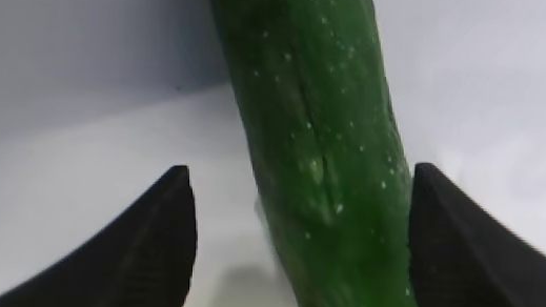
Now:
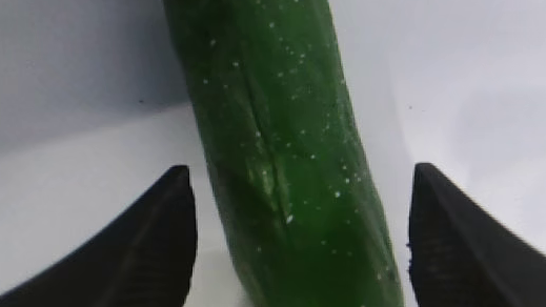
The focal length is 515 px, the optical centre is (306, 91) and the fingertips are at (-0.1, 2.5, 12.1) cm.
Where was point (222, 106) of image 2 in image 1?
[272, 98]
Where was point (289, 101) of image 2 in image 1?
[339, 94]
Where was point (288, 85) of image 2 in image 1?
[338, 79]
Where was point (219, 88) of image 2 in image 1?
[270, 80]
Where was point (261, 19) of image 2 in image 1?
[314, 13]
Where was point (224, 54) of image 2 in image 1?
[276, 46]
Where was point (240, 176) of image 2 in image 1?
[289, 165]
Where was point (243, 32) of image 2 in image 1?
[296, 25]
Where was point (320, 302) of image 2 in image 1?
[367, 286]
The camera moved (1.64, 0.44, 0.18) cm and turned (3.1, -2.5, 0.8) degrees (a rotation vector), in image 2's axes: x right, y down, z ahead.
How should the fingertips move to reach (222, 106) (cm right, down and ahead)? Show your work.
Match in image 1: (272, 98)
Lens distortion: small
Without the rotation = (272, 98) rotated by (-3.1, 2.5, -0.8) degrees = (295, 126)
Disparity in x = 295 - 222 = 73 px
Pixels from centre = 295 - 306 = -11 px
Depth = (focal length * move right - pixels from centre * move ahead) / disparity = (515 * 1.64 - (-11) * 0.18) / 73 = (844.6 - (-1.98)) / 73 = 846.58 / 73 = 11.6 cm
Right of the camera = (x - centre x) * depth / focal length = (222 - 306) * 11.6 / 515 = -1.9 cm
Down from the camera = (y - centre y) * depth / focal length = (106 - 91) * 11.6 / 515 = 0.3 cm
From the fingertips = (right, down, depth) - fingertips = (-1.9, 0.3, 11.6) - (-0.1, 2.5, 12.1) = (-1.8, -2.2, -0.5) cm
Between the fingers? no
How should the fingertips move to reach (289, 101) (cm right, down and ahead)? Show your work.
Match in image 1: (339, 94)
Lens distortion: small
Without the rotation = (339, 94) rotated by (-3.1, 2.5, -0.8) degrees = (362, 121)
Disparity in x = 362 - 289 = 73 px
Pixels from centre = 362 - 306 = 56 px
Depth = (focal length * move right - pixels from centre * move ahead) / disparity = (515 * 1.64 - 56 * 0.18) / 73 = (844.6 - 10.08) / 73 = 834.52 / 73 = 11.4 cm
Right of the camera = (x - centre x) * depth / focal length = (289 - 306) * 11.4 / 515 = -0.4 cm
Down from the camera = (y - centre y) * depth / focal length = (101 - 91) * 11.4 / 515 = 0.2 cm
From the fingertips = (right, down, depth) - fingertips = (-0.4, 0.2, 11.4) - (-0.1, 2.5, 12.1) = (-0.3, -2.3, -0.7) cm
Between the fingers? no
